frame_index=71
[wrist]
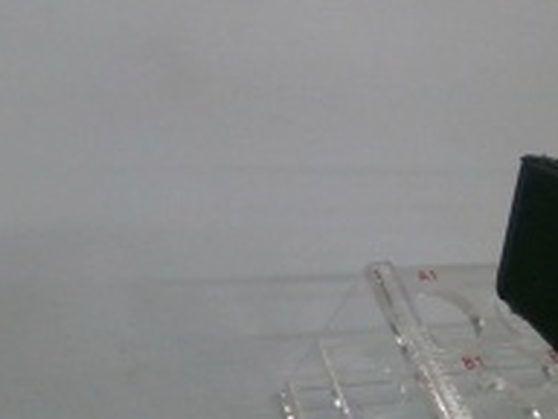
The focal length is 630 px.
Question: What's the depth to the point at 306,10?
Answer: 394 millimetres

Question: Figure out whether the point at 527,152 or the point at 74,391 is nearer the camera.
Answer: The point at 74,391

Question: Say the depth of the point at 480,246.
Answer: 298 millimetres

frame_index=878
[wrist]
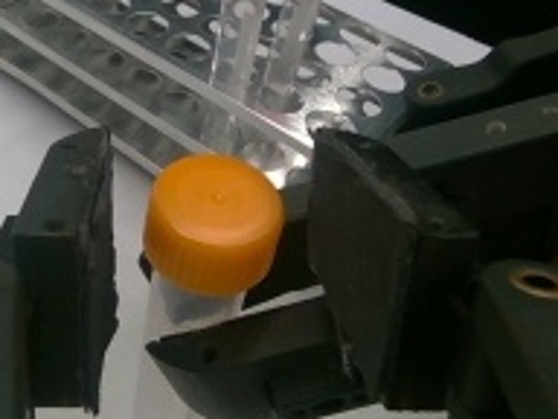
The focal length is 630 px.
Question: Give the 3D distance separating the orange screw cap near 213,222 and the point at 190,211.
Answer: 4 millimetres

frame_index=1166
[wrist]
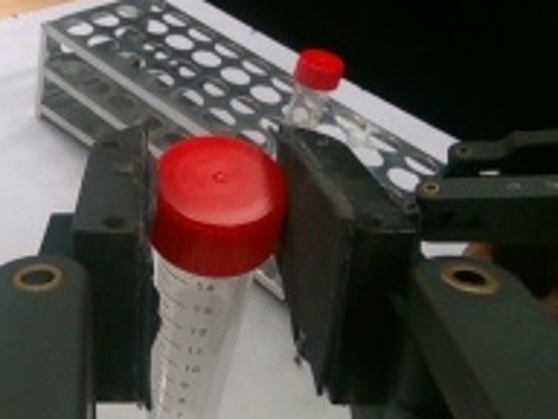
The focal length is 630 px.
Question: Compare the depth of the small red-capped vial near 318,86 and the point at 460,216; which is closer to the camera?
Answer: The point at 460,216

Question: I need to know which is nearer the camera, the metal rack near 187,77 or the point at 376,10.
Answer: The metal rack near 187,77

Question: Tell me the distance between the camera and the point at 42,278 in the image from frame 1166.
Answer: 70 millimetres

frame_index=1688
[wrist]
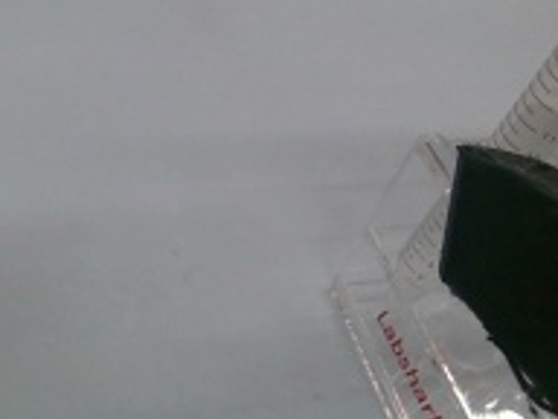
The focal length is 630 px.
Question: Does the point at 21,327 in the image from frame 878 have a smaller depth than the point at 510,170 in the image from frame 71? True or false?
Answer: True

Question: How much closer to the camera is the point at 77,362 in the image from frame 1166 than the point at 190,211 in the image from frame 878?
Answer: 42 millimetres

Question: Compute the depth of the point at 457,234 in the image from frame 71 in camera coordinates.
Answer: 298 millimetres

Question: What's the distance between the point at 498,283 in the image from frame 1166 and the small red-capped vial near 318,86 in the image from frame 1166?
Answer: 226 millimetres

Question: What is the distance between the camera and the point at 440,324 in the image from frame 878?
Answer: 82 millimetres

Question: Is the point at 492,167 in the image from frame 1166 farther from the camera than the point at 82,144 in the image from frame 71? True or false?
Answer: False

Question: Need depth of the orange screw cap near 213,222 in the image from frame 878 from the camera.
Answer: 99 millimetres

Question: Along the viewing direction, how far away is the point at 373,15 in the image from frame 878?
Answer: 468 millimetres

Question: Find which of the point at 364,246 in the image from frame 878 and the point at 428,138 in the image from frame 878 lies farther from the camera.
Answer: The point at 428,138 in the image from frame 878

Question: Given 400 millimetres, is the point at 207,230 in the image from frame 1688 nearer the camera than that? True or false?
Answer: True

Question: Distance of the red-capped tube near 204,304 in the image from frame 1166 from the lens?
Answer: 107 millimetres

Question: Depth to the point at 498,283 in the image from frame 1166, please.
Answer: 78 millimetres

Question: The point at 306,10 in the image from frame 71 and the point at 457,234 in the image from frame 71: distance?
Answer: 175 millimetres

